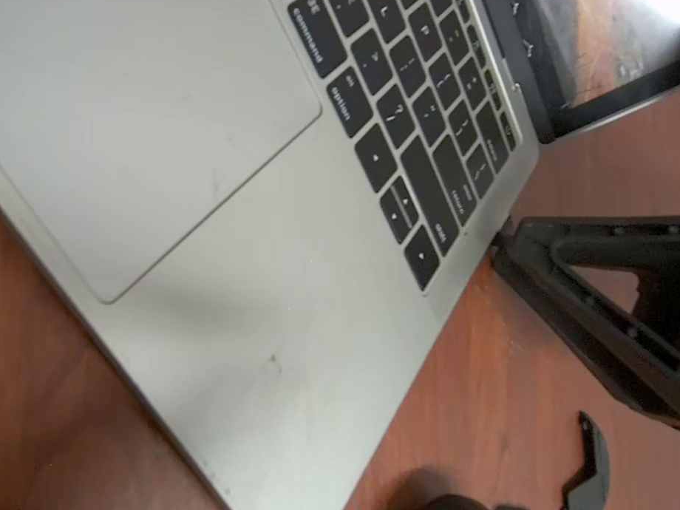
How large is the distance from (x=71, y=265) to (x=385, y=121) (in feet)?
0.373

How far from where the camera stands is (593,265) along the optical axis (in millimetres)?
209

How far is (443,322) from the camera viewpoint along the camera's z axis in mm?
192

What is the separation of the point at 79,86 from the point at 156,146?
0.79 inches

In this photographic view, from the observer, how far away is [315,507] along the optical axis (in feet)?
0.462

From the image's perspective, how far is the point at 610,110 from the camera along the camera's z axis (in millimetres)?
246

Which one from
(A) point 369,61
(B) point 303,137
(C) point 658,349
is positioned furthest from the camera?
(C) point 658,349

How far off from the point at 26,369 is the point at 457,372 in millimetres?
156

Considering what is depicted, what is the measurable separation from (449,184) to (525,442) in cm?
11.9

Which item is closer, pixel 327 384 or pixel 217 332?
pixel 217 332

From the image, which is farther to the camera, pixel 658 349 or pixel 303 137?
pixel 658 349

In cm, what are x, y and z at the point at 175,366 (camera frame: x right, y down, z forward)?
(-3.8, 2.4, 11.1)

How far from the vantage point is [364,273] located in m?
0.162

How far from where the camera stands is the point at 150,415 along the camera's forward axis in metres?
0.108

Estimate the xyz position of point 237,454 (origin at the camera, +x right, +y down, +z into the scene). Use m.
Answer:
(-0.026, 0.047, 0.122)

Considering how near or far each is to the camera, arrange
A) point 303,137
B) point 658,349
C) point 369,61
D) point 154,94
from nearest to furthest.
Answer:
point 154,94, point 303,137, point 369,61, point 658,349

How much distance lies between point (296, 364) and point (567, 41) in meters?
0.190

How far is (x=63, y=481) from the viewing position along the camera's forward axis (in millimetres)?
93

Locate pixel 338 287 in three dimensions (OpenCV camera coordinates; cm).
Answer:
(-0.1, 0.9, 15.3)

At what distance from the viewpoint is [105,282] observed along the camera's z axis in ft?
0.326

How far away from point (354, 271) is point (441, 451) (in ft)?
0.255

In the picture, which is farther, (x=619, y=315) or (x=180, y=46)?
(x=619, y=315)

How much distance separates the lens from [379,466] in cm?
16.5
